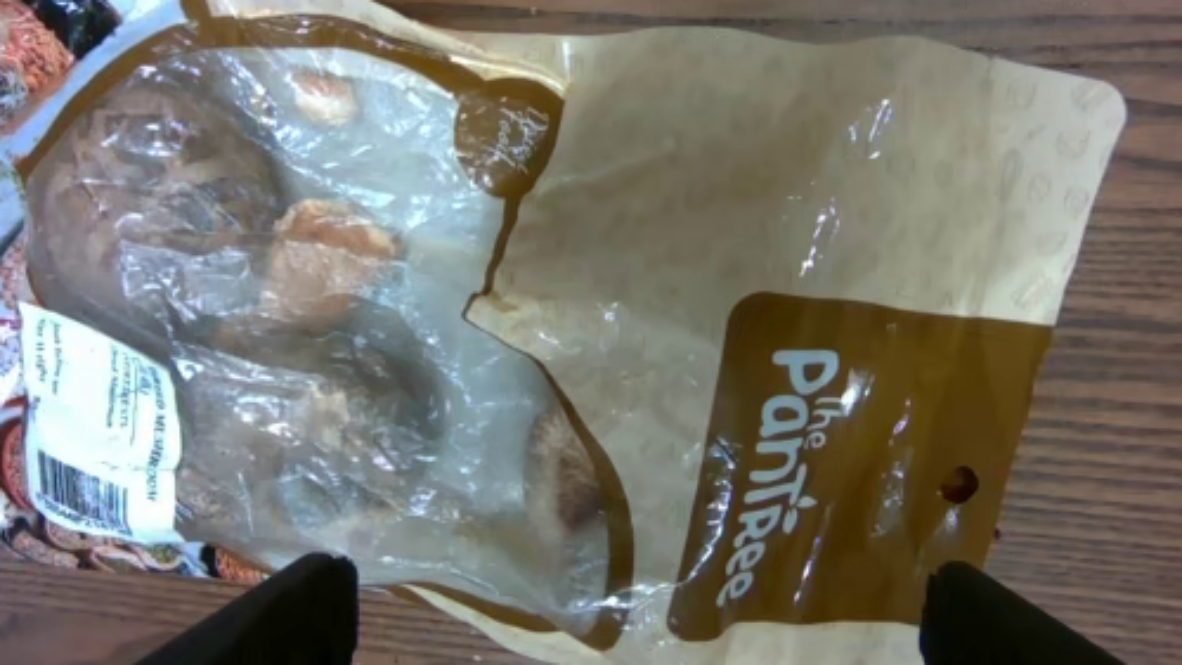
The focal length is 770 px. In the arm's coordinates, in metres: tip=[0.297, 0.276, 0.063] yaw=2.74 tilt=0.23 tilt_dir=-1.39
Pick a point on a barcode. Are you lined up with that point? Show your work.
Barcode: pixel (79, 495)
Where the gripper would land: (675, 456)
Gap right in the picture ~ -0.127 m
Gap up in the picture ~ -0.020 m
Picture right, in the arm's axes = (cos(yaw), sin(yaw)) = (cos(2.74), sin(2.74)) = (-0.920, 0.391)
Picture up, in the arm's axes = (-sin(yaw), cos(yaw)) = (-0.391, -0.920)
Move = gap right * picture right + gap up * picture up = -0.127 * (-0.920, 0.391) + (-0.020) * (-0.391, -0.920) = (0.125, -0.031) m
Target = tip + move = (0.297, 0.276) + (0.125, -0.031) = (0.422, 0.245) m
Distance to move = sqrt(0.125**2 + (-0.031)**2) = 0.129 m
Lined up (within 0.02 m)? 0.129 >= 0.02, so no
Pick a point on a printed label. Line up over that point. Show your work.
Printed label: pixel (100, 427)
Where the gripper would land: (675, 456)
Gap right in the picture ~ -0.118 m
Gap up in the picture ~ -0.003 m
Picture right, in the arm's axes = (cos(yaw), sin(yaw)) = (cos(2.74), sin(2.74)) = (-0.920, 0.391)
Picture up, in the arm's axes = (-sin(yaw), cos(yaw)) = (-0.391, -0.920)
Move = gap right * picture right + gap up * picture up = -0.118 * (-0.920, 0.391) + (-0.003) * (-0.391, -0.920) = (0.110, -0.043) m
Target = tip + move = (0.297, 0.276) + (0.110, -0.043) = (0.407, 0.233) m
Distance to move = sqrt(0.110**2 + (-0.043)**2) = 0.118 m
Lined up to begin with (within 0.02 m)? 0.118 >= 0.02, so no
